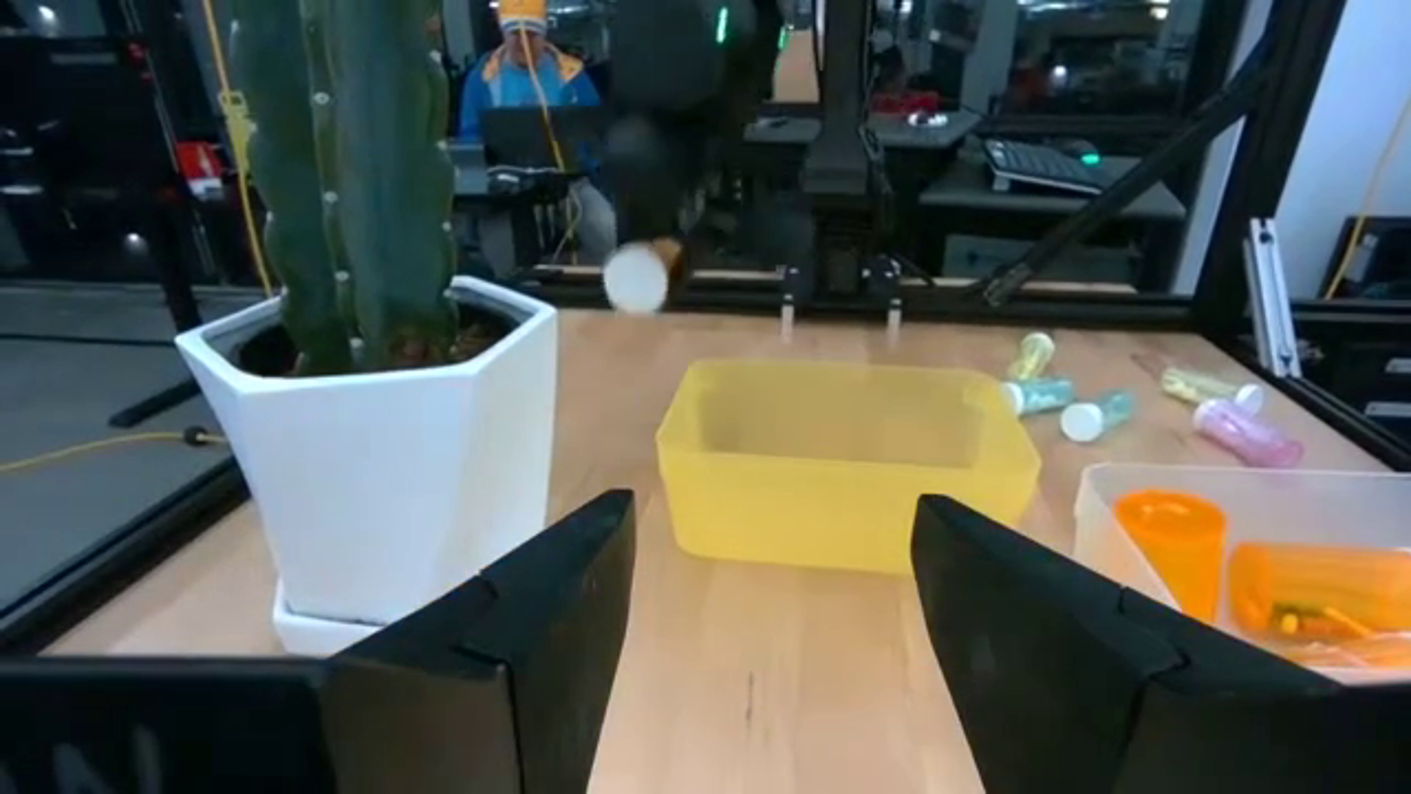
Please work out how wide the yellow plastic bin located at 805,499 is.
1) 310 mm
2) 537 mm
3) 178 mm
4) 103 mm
3
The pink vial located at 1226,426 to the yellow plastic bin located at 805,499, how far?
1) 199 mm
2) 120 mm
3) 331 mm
3
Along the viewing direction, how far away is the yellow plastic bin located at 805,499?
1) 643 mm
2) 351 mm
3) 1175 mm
2
